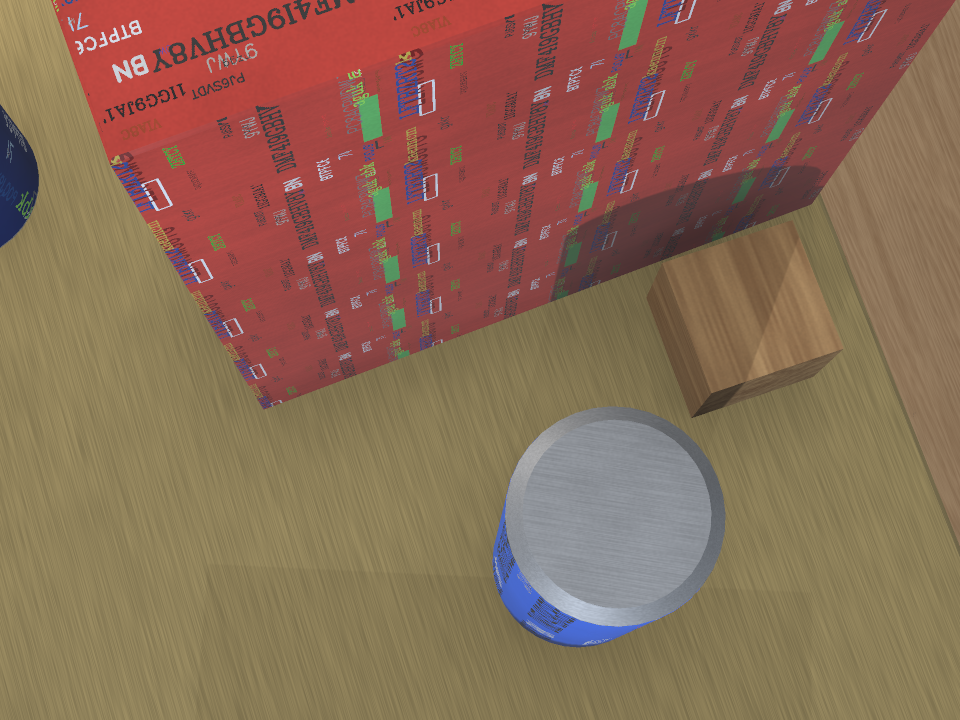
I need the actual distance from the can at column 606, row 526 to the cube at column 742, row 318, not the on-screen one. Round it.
They're about 13 centimeters apart.
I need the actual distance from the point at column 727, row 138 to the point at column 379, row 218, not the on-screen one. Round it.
They're about 10 centimeters apart.
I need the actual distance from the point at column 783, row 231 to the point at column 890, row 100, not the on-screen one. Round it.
They're about 100 centimeters apart.
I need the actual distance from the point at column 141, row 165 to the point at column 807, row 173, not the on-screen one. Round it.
They're about 26 centimeters apart.
